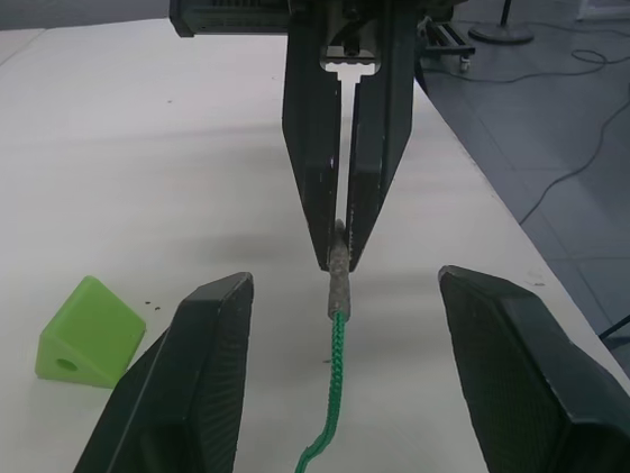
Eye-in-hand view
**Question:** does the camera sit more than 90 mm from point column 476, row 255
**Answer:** yes

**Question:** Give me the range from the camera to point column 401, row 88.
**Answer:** ~114 mm

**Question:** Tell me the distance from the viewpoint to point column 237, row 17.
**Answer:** ~132 mm

